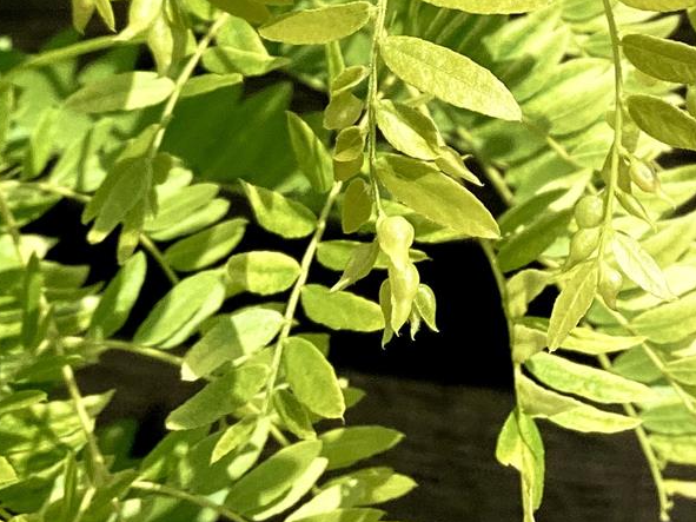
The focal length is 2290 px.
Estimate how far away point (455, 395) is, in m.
0.73
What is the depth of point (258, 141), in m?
0.58
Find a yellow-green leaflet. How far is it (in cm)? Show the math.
Pixel: (448, 76)
Endpoints: (382, 44), (518, 112)
Apparent span = √((518 − 382)² + (112 − 44)²) = 152 px
True span ≈ 2.8 cm
Depth = focal length × true span ÷ apparent span = 2290 × 2.8 ÷ 152 = 42.2 cm
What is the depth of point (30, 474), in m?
0.54
